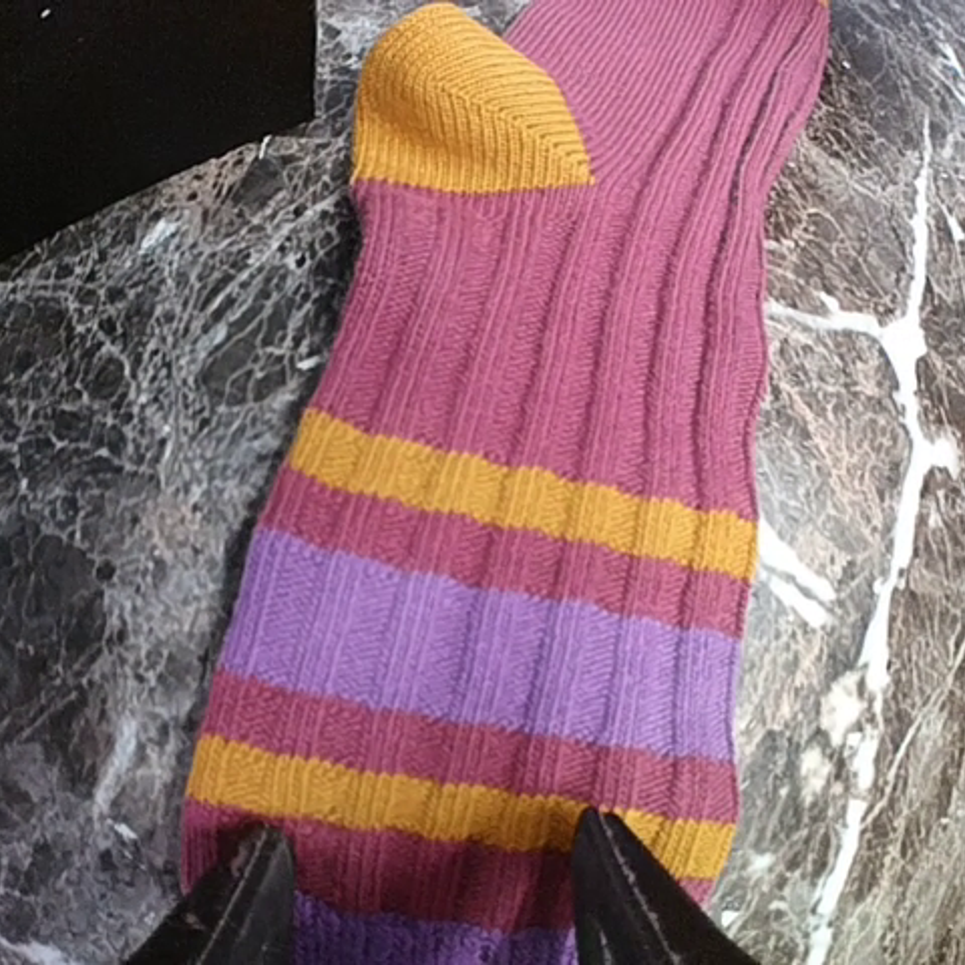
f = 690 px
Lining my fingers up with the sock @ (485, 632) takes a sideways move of eight millimetres right.
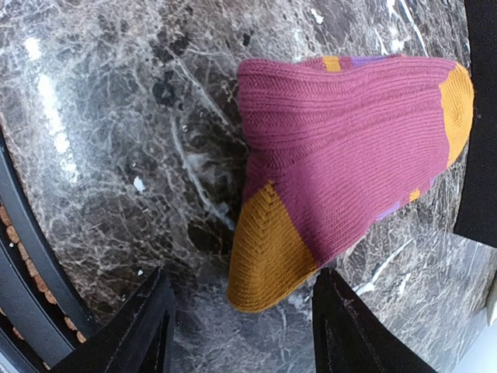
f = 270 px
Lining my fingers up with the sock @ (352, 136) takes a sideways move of forty-three millimetres right.
